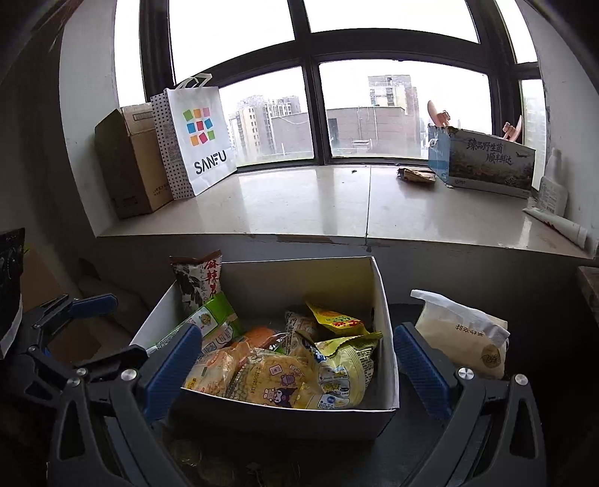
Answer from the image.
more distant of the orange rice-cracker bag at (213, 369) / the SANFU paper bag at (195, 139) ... The SANFU paper bag.
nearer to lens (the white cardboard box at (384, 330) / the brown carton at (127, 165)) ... The white cardboard box.
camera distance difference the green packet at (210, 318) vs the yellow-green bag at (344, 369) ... 11.3 centimetres.
